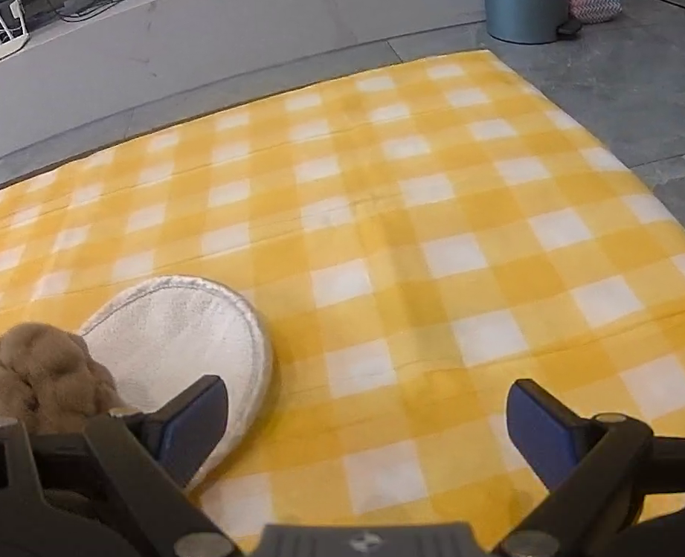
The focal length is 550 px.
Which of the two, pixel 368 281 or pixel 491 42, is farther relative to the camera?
pixel 491 42

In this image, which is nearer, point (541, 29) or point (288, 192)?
point (288, 192)

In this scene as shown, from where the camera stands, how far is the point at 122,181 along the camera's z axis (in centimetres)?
40.3

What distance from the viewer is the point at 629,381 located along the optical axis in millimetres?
206

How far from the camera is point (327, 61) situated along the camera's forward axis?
57.10 inches

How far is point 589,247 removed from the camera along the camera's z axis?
0.264 m

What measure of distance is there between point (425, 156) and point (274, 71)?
125.3cm

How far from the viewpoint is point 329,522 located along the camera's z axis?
0.195 m

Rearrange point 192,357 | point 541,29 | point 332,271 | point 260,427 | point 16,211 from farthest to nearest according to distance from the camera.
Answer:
point 541,29, point 16,211, point 332,271, point 192,357, point 260,427

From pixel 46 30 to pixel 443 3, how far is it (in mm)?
1195

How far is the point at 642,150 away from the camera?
0.935m

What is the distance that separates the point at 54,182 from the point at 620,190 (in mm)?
433

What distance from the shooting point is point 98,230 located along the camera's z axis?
362mm

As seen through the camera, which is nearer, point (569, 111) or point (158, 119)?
point (569, 111)

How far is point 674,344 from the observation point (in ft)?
0.696

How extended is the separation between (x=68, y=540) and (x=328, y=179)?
1.009 feet

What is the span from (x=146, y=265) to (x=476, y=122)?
0.236 meters

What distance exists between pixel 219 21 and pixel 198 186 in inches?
47.81

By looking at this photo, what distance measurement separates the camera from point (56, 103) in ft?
4.712

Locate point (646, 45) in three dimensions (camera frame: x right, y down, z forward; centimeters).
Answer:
(82.0, -62.8, 124.9)

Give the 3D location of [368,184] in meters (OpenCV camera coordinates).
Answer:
(0.016, -0.057, 0.335)

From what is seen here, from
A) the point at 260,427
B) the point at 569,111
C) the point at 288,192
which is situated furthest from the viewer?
the point at 569,111

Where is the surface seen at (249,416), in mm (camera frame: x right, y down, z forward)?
(-38, 56, 221)
